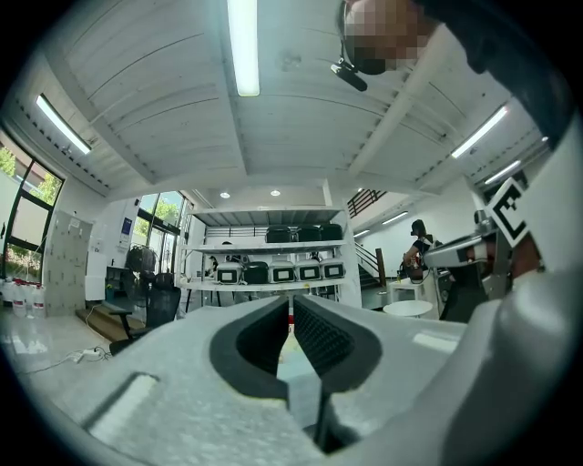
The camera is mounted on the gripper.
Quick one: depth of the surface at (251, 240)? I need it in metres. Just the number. 2.07
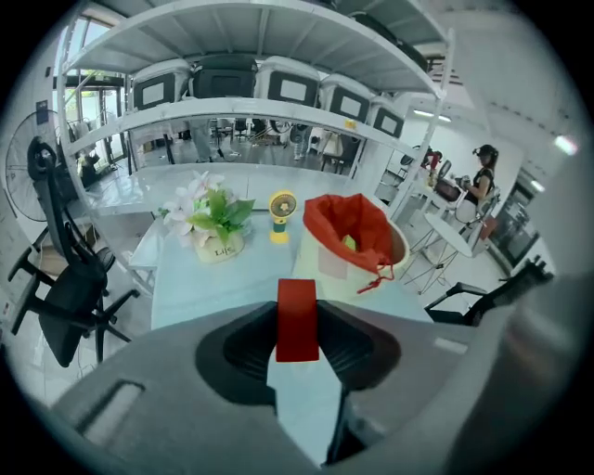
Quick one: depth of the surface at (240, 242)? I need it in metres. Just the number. 0.35
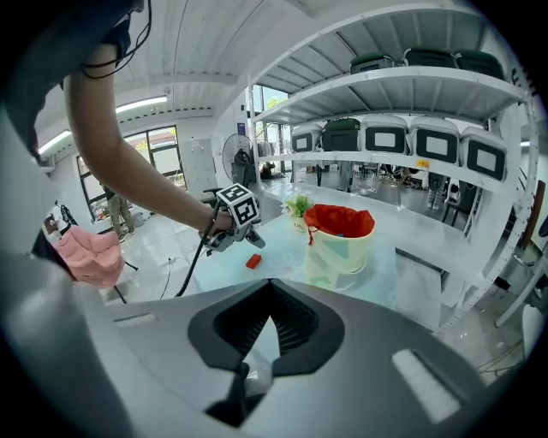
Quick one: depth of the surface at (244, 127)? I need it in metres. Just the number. 3.85
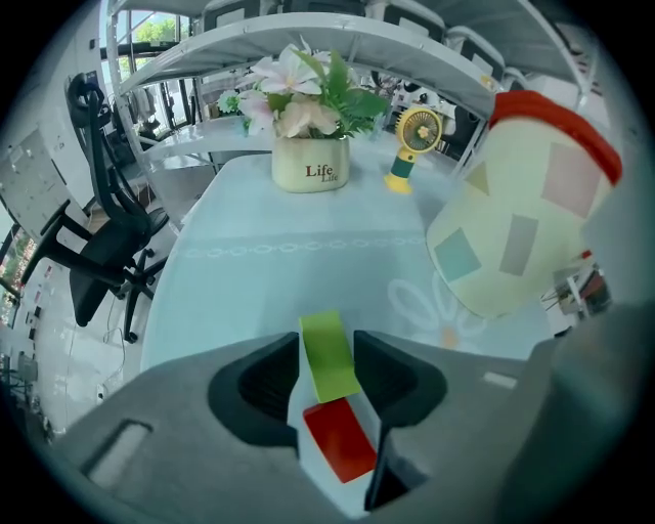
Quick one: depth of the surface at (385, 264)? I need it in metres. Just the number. 0.16
